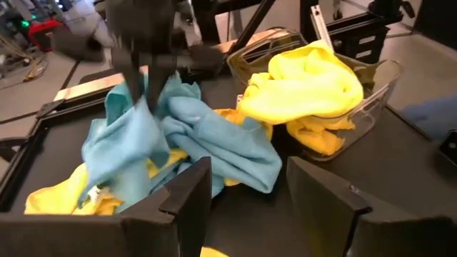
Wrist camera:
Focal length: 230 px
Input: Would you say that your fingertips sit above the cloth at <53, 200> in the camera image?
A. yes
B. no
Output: A
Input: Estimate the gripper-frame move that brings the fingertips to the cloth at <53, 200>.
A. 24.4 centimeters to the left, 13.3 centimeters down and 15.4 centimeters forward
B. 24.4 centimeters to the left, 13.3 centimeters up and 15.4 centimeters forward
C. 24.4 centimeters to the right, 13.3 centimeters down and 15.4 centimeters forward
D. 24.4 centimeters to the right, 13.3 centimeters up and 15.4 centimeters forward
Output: A
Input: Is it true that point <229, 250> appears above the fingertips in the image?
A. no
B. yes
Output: A
